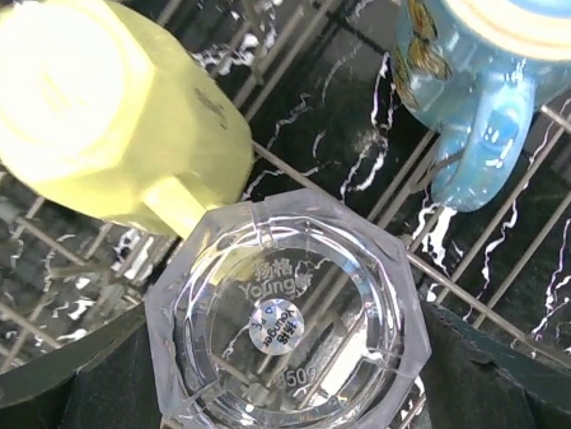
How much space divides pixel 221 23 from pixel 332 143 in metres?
0.100

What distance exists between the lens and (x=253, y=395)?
0.389 feet

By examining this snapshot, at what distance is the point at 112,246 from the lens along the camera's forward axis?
31.2cm

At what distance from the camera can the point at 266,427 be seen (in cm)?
11.8

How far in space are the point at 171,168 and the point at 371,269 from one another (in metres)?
0.090

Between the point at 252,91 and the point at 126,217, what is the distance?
147mm

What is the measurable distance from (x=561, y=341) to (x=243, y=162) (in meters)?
0.227

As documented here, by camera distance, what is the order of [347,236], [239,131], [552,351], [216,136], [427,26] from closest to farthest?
[347,236] → [427,26] → [216,136] → [239,131] → [552,351]

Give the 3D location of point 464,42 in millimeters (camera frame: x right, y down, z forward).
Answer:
(60, -57, 167)

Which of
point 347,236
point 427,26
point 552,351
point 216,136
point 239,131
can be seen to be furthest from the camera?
point 552,351

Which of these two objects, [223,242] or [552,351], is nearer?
[223,242]

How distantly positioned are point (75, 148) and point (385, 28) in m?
0.218

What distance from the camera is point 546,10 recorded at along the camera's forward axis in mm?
152

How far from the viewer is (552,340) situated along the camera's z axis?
298 millimetres

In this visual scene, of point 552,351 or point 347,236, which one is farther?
point 552,351

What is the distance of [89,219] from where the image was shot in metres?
0.313

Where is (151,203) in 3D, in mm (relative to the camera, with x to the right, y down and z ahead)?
(-48, -4, 183)

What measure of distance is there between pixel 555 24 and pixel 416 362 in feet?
0.376

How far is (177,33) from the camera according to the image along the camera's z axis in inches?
12.43

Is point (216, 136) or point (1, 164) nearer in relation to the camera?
point (216, 136)

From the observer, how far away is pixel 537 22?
152 mm

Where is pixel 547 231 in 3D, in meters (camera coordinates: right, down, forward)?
(0.163, 0.010, 0.301)

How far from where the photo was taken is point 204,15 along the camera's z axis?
12.42 inches
